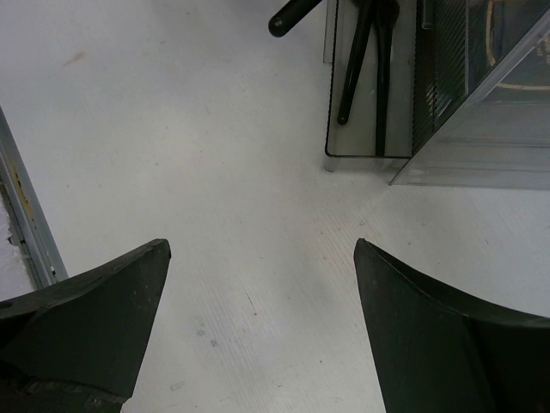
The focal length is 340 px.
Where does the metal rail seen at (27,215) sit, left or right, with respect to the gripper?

left

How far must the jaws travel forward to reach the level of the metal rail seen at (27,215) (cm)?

~14.6 centimetres

